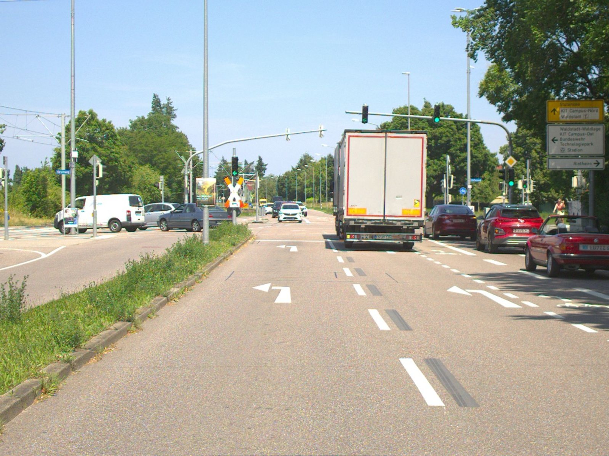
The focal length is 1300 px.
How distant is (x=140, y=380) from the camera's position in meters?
11.1

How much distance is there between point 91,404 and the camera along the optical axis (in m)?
9.88

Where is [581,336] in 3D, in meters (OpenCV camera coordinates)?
(3.27, 1.28, 15.45)

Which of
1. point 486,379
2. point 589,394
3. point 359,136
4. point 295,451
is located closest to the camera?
point 295,451

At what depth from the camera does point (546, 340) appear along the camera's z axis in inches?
589

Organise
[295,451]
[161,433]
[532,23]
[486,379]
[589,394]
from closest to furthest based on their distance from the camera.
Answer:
[295,451] → [161,433] → [589,394] → [486,379] → [532,23]

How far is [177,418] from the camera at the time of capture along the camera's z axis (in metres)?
9.11

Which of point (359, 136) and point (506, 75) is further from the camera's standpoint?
point (506, 75)

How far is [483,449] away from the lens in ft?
26.8

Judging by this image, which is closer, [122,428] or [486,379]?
[122,428]

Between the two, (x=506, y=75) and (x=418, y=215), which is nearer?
(x=418, y=215)

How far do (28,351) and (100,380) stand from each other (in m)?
0.97

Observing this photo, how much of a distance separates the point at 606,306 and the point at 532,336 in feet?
17.0

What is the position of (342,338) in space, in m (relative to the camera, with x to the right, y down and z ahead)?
(0.43, 1.25, 14.77)

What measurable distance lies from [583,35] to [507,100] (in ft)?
20.4

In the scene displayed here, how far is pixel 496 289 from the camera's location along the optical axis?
23788mm

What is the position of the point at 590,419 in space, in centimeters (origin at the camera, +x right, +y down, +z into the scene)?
(205, 137, 937)

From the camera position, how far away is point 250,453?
8.00 metres

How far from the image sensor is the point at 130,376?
11.3 metres

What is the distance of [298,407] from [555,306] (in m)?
10.9

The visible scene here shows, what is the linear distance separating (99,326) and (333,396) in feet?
14.3

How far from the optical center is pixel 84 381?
11004 mm

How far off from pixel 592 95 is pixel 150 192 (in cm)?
2293
